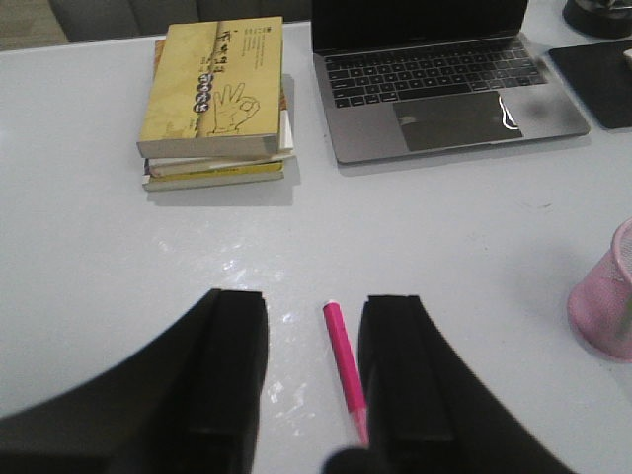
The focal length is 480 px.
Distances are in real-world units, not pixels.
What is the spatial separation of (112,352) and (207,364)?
38.7 cm

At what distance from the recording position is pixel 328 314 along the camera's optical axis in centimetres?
43.2

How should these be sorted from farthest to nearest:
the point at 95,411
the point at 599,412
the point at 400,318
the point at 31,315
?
the point at 31,315, the point at 599,412, the point at 400,318, the point at 95,411

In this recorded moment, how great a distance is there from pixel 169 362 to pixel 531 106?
614mm

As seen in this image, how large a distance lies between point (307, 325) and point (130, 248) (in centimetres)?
19.9

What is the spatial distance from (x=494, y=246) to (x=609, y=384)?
0.15 meters

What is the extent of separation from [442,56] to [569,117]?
0.18 meters

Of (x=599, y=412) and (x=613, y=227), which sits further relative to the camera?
(x=613, y=227)

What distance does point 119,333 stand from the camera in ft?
1.44

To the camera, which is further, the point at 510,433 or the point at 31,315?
the point at 31,315

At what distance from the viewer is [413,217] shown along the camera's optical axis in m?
0.51

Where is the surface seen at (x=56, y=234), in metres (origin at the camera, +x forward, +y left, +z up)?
(0.505, 0.269, -0.020)

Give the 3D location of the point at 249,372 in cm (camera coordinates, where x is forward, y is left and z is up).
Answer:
(8.7, 1.2, -2.8)

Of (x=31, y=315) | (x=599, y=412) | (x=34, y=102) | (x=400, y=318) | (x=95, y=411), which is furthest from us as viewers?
(x=34, y=102)

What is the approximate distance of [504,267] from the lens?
47.4 cm

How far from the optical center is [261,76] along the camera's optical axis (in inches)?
21.56

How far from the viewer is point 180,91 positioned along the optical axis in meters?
0.54

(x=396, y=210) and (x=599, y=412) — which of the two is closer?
(x=599, y=412)

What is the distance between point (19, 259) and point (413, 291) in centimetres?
39.0

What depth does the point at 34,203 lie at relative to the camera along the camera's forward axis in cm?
52.9

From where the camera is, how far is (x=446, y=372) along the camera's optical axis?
8.6 cm

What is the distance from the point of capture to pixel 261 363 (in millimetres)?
100

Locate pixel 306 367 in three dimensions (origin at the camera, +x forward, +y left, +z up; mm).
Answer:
(418, 9, -132)
